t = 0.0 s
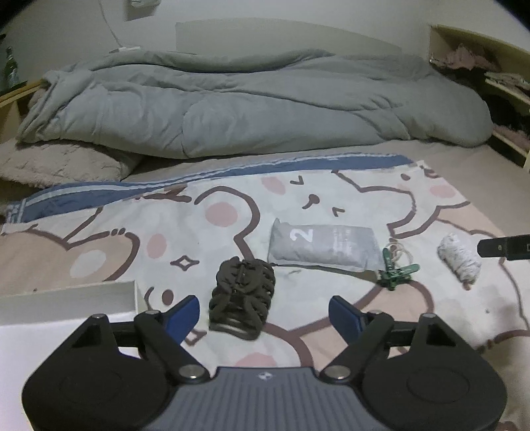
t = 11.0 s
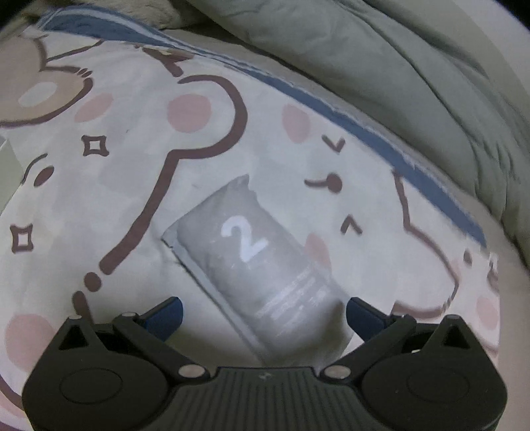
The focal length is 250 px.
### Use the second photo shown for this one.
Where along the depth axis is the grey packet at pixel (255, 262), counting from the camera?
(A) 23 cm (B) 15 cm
B

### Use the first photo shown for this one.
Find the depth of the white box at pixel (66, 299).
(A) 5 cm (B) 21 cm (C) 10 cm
B

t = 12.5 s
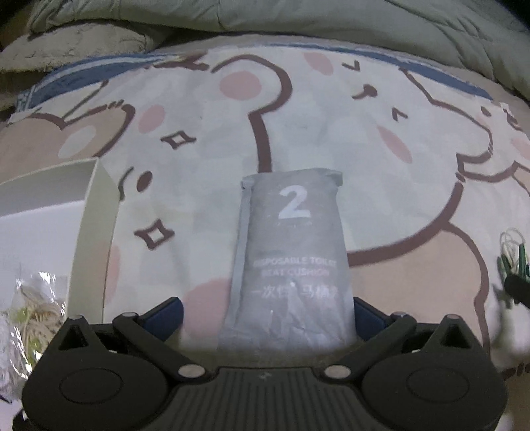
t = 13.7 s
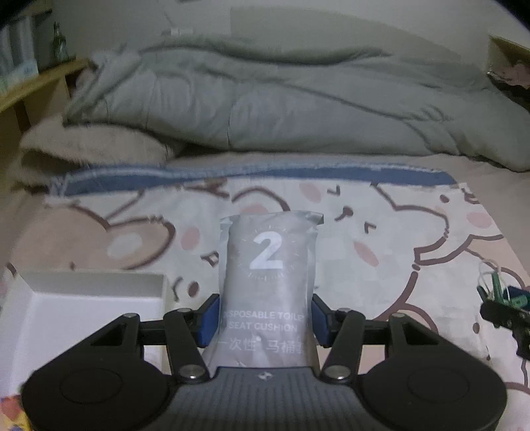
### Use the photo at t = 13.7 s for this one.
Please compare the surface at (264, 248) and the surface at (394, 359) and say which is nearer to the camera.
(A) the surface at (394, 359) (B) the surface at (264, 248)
A

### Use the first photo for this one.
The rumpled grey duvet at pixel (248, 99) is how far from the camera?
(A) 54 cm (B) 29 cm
A

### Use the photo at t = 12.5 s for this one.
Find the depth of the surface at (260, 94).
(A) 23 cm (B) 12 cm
A

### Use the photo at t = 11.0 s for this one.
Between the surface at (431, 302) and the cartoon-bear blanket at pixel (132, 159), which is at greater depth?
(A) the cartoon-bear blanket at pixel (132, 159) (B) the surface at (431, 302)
B

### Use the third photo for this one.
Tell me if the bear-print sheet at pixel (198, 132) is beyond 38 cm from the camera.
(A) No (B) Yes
A

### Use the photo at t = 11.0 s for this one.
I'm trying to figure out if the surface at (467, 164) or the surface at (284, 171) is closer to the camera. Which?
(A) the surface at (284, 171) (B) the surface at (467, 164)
A

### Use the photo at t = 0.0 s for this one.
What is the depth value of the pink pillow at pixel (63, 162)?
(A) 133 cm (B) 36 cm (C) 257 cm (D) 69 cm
B

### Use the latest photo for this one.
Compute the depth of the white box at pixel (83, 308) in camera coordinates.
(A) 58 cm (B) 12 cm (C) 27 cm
C

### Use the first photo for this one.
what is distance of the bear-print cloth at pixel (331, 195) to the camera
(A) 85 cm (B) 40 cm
B

